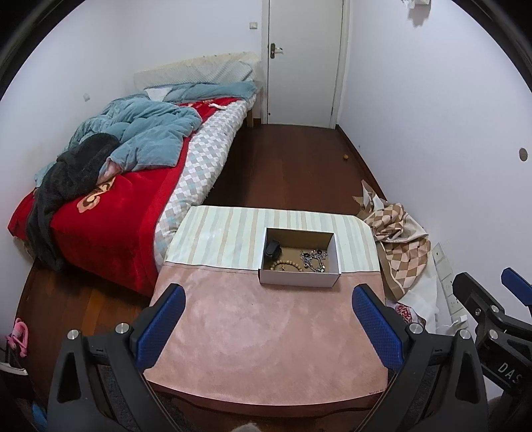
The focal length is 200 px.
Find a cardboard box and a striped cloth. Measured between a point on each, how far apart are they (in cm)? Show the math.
Cardboard box: at (294, 240), depth ≈ 52.9 cm
Striped cloth: at (226, 237), depth ≈ 56.7 cm
Difference across the image ≈ 18.7 cm
Depth difference = 56.7 − 52.9 = 3.8 cm
Distance = √(difference across the image² + depth difference²) = √(18.7² + 3.8²) = 19.1 cm
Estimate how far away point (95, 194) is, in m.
0.62
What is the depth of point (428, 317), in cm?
57.8
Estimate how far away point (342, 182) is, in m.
1.52
